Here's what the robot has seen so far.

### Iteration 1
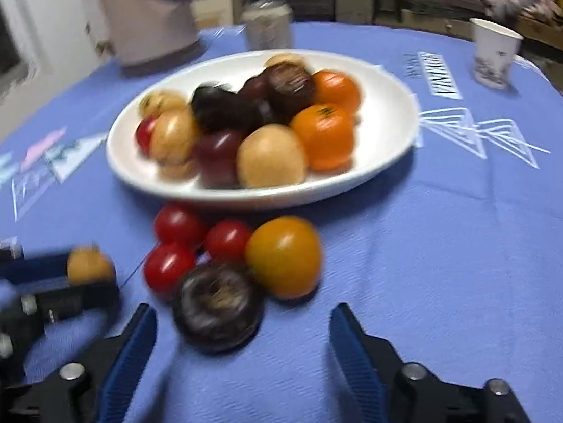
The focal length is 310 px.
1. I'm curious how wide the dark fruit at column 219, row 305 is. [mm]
40

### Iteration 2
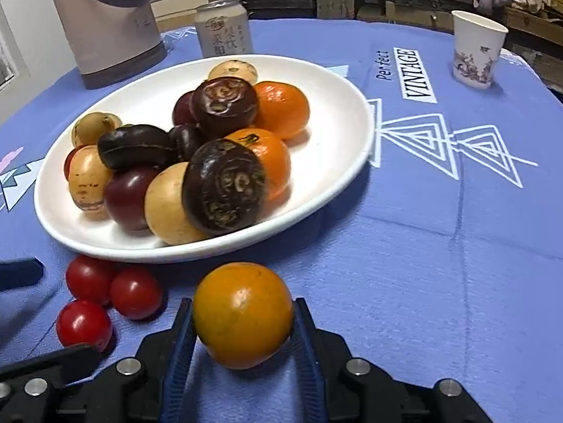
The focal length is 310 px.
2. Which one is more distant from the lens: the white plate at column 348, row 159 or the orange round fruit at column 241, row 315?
white plate
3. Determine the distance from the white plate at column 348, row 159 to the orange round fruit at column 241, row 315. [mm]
115
